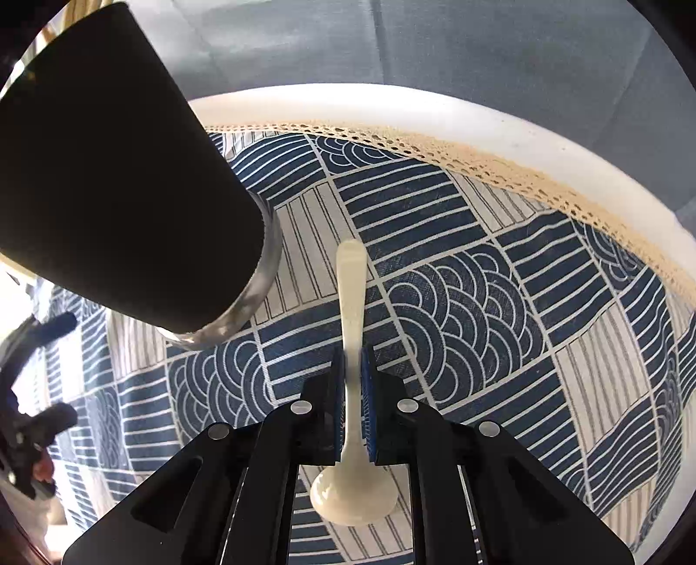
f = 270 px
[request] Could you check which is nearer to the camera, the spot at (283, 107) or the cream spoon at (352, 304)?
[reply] It's the cream spoon at (352, 304).
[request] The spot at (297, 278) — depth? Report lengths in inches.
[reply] I'd estimate 5.9 in.
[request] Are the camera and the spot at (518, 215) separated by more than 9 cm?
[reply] yes
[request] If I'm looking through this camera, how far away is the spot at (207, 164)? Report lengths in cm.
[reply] Estimated at 9.3 cm.
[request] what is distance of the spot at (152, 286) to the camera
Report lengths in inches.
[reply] Its depth is about 3.5 in.
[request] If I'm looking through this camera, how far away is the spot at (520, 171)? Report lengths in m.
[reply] The camera is 0.151 m from the spot at (520, 171).
